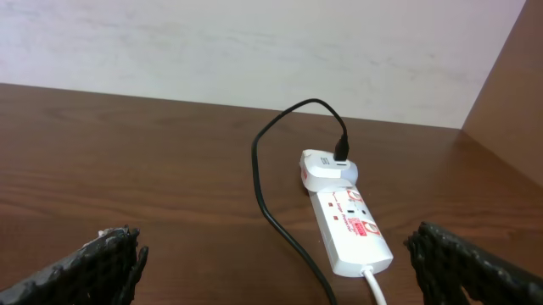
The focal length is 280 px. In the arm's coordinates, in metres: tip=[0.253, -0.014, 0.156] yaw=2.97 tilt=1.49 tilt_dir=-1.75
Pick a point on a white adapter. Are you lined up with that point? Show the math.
White adapter: at (327, 168)
Going straight down, the gripper lands: below the picture
Gap right in the picture ≈ 0.082 m
Gap up in the picture ≈ 0.219 m
Picture right, in the arm's axes = (cos(yaw), sin(yaw)) = (cos(2.97), sin(2.97)) = (-0.985, 0.171)
Picture up, in the arm's axes = (-sin(yaw), cos(yaw)) = (-0.171, -0.985)
Move = gap right · picture right + gap up · picture up = 0.082 · (-0.985, 0.171) + 0.219 · (-0.171, -0.985) = (-0.118, -0.202) m
Target = tip + move = (0.253, -0.014) + (-0.118, -0.202) = (0.135, -0.216) m
Length of the move = √((-0.118)² + (-0.202)²) = 0.234 m
Lined up (within 0.02 m)? 0.234 ≥ 0.02, so no
